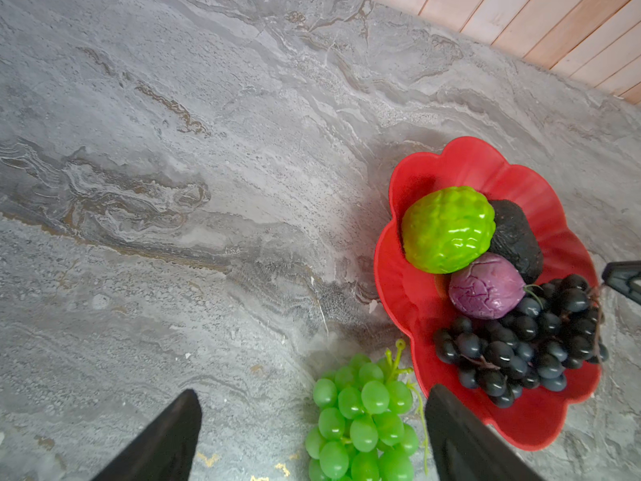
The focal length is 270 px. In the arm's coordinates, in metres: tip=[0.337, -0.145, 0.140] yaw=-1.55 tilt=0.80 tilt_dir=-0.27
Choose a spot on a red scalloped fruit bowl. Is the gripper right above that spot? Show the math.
Red scalloped fruit bowl: at (469, 163)
Where the gripper would land: (263, 367)
Gap right in the picture ≈ 0.196 m
Gap up in the picture ≈ 0.178 m
Picture right, in the arm's axes = (cos(yaw), sin(yaw)) = (cos(-1.55), sin(-1.55)) = (0.021, -1.000)
Picture up, in the arm's axes = (-sin(yaw), cos(yaw)) = (1.000, 0.021)
Move = gap right * picture right + gap up * picture up = 0.196 * (0.021, -1.000) + 0.178 * (1.000, 0.021) = (0.182, -0.192) m
Target = tip + move = (0.337, -0.145) + (0.182, -0.192) = (0.519, -0.337) m
Length of the move = sqrt(0.182^2 + (-0.192)^2) = 0.265 m
Lined up (within 0.02 m)? 0.265 >= 0.02, so no
